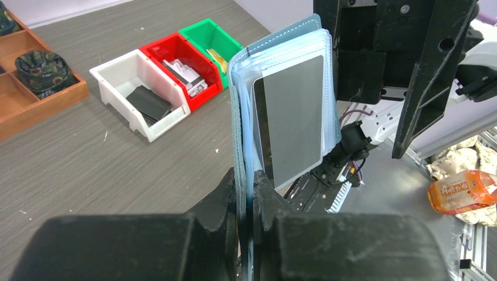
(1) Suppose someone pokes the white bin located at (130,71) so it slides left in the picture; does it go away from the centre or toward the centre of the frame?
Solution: away from the centre
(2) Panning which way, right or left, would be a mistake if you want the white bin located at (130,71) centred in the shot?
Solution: right
